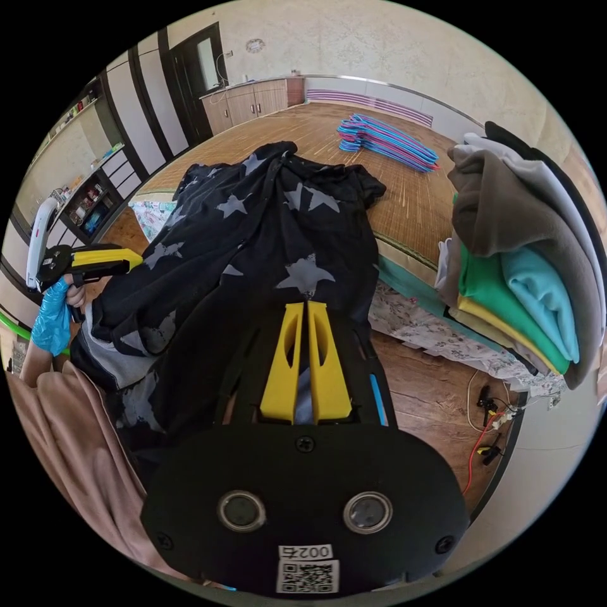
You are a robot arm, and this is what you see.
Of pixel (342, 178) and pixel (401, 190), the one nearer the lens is pixel (342, 178).
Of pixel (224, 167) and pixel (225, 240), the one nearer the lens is pixel (225, 240).
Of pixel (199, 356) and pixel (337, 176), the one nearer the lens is pixel (199, 356).
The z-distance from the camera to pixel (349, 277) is 31.6 cm.
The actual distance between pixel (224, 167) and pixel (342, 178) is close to 46.7 cm.
